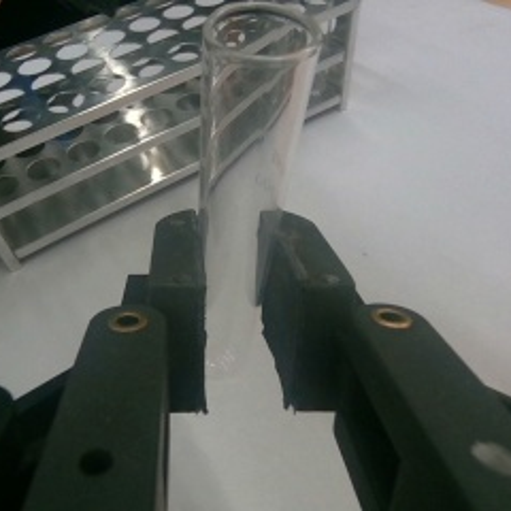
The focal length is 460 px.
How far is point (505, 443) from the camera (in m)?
0.05
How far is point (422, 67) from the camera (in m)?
0.34
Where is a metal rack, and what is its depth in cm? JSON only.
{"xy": [64, 122], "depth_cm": 21.9}
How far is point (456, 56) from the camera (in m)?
0.34
